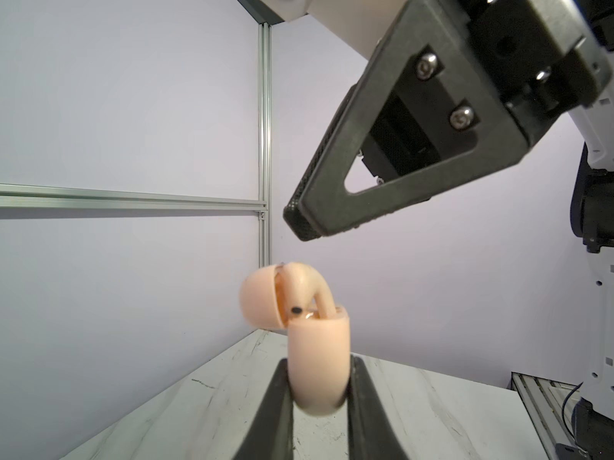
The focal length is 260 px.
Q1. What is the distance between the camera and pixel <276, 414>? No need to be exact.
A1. about 7cm

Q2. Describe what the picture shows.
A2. A small pale pink case with its lid open is held in dark gripper fingers above a white marble-patterned surface, with part of a robot arm overhead and pale panels behind.

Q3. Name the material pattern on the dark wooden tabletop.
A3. The tabletop isn't dark wood; it's white with a marble pattern.

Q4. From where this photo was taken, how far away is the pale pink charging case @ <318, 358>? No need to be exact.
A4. about 8cm

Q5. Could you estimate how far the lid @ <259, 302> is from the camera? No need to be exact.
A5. about 9cm

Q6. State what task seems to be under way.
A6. A robot seems to be handling a small open pink case held in its gripper.

